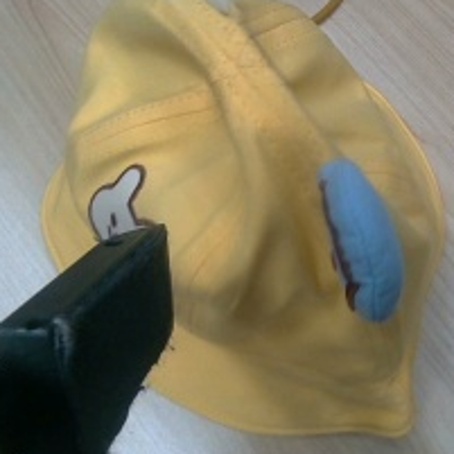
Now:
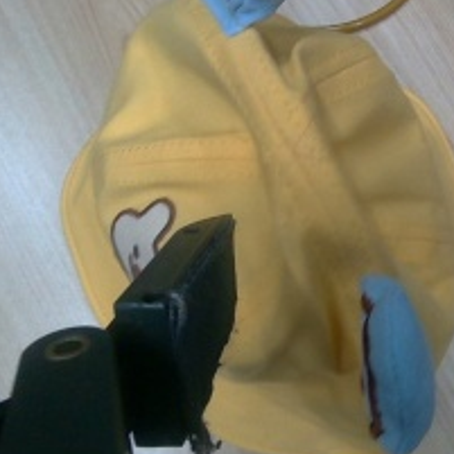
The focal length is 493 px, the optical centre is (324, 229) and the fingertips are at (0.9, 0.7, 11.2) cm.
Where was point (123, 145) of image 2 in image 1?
[90, 128]
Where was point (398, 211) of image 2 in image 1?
[356, 146]
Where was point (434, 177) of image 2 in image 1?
[384, 124]
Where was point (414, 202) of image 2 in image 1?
[369, 141]
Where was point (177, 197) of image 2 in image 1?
[145, 160]
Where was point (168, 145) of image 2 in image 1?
[131, 114]
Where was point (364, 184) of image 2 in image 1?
[321, 122]
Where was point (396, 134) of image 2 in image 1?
[341, 85]
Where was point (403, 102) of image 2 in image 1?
[342, 59]
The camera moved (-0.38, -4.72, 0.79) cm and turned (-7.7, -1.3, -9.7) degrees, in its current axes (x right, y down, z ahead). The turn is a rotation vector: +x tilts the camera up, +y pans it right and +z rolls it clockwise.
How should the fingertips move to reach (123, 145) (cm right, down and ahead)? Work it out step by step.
Same point in image 1: (90, 128)
Lens distortion: small
Without the rotation = (90, 128) rotated by (7.7, 1.3, 9.7) degrees = (120, 19)
Shift in y = 19 − 145 = -126 px
Pixels from centre = 19 − 229 = -210 px
Depth = (focal length × move down − pixels from centre × move ahead) / shift = (493 × (-4.72) − (-210) × 0.79) / (-126) = (-2326.96 − (-165.9)) / (-126) = -2161.06 / (-126) = 17.2 cm
Right of the camera = (x − centre x) × depth / focal length = (123 − 324) × 17.2 / 493 = -7.0 cm
Down from the camera = (y − centre y) × depth / focal length = (145 − 229) × 17.2 / 493 = -2.9 cm
From the fingertips = (right, down, depth) − fingertips = (-7.0, -2.9, 17.2) − (0.9, 0.7, 11.2) = (-7.9, -3.6, 6.0) cm
Between the fingers? no
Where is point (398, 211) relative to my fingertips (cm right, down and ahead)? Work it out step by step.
Same point in image 1: (356, 146)
Lens distortion: small
Without the rotation = (356, 146) rotated by (7.7, 1.3, 9.7) degrees = (388, 84)
Shift in y = 84 − 211 = -127 px
Pixels from centre = 84 − 229 = -145 px
Depth = (focal length × move down − pixels from centre × move ahead) / shift = (493 × (-4.72) − (-145) × 0.79) / (-127) = (-2326.96 − (-114.55)) / (-127) = -2212.41 / (-127) = 17.4 cm
Right of the camera = (x − centre x) × depth / focal length = (398 − 324) × 17.4 / 493 = 2.6 cm
Down from the camera = (y − centre y) × depth / focal length = (211 − 229) × 17.4 / 493 = -0.6 cm
From the fingertips = (right, down, depth) − fingertips = (2.6, -0.6, 17.4) − (0.9, 0.7, 11.2) = (1.7, -1.3, 6.2) cm
Between the fingers? no
